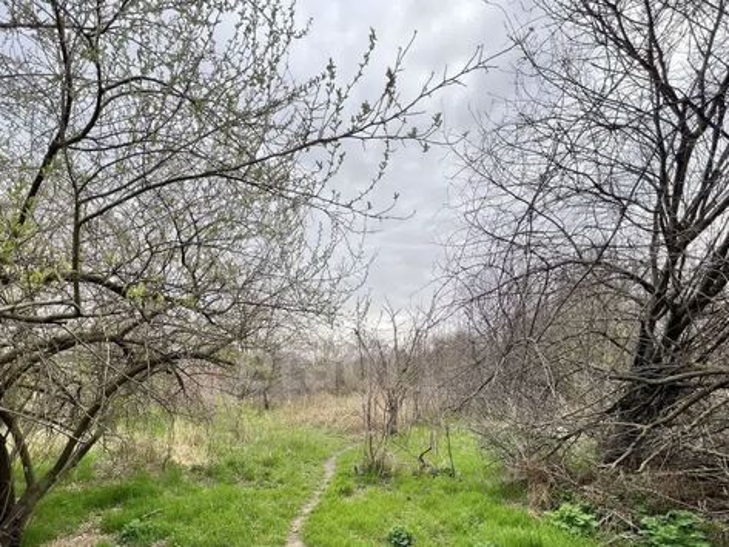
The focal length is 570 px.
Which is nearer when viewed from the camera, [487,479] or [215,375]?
[215,375]

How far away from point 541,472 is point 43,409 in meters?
6.05

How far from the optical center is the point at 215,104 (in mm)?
3479

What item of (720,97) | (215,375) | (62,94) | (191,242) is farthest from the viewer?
(215,375)

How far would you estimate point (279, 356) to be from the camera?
8.02m

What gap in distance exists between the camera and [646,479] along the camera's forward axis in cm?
564

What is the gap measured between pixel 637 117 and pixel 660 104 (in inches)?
9.1

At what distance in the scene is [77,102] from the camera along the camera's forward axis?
368 centimetres

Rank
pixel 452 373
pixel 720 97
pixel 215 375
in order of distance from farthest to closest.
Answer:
pixel 452 373 → pixel 215 375 → pixel 720 97

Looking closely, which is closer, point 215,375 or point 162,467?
point 215,375

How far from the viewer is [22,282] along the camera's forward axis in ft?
10.6

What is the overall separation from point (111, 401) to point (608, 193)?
527 centimetres

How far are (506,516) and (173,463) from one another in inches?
240

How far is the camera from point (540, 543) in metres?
5.90

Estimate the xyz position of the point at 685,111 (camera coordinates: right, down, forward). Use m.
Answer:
(2.97, -1.51, 5.59)

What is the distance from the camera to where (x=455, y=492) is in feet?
28.7

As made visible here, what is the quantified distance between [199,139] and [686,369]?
192 inches

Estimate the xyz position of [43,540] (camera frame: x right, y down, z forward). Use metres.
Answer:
(-3.91, 3.25, 6.69)

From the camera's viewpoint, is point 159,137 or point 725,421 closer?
point 159,137

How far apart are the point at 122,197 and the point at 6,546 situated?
15.0 feet

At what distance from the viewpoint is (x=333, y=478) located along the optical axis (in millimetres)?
9972

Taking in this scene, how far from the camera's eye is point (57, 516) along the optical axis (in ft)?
24.3

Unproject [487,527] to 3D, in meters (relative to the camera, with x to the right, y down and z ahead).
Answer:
(1.38, 2.87, 6.59)
